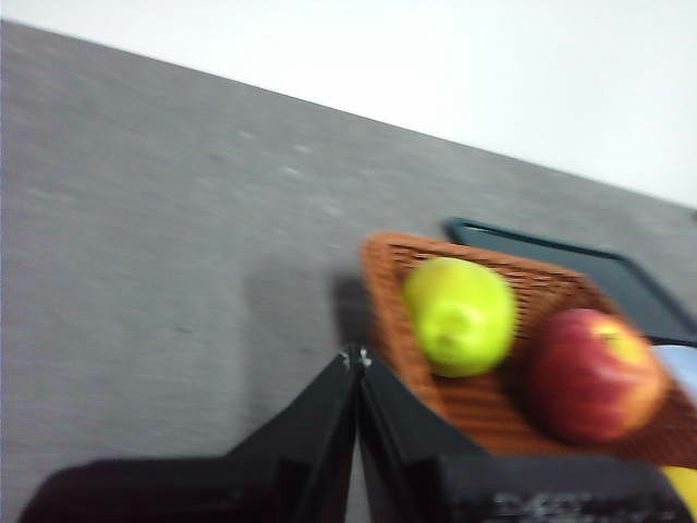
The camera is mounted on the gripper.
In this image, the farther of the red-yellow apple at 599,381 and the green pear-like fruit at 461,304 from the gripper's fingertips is the red-yellow apple.
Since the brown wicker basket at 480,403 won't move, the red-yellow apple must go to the left in the image to meet it.
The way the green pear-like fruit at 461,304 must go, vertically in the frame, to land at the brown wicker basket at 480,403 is down.
